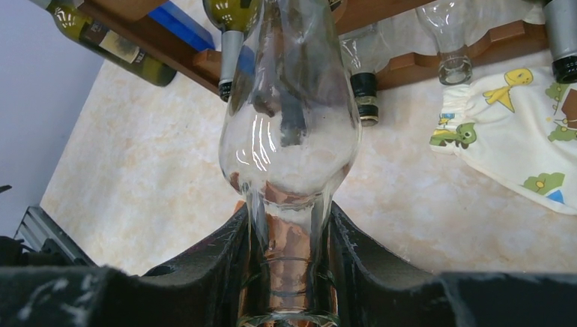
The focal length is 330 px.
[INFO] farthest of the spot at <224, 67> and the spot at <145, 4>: spot at <224, 67>
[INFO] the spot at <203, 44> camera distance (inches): 23.8
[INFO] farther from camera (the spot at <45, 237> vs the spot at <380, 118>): spot at <45, 237>
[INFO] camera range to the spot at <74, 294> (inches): 1.3
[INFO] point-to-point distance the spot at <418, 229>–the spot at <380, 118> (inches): 5.4
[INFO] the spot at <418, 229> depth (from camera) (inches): 12.7
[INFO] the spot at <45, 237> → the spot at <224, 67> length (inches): 29.9
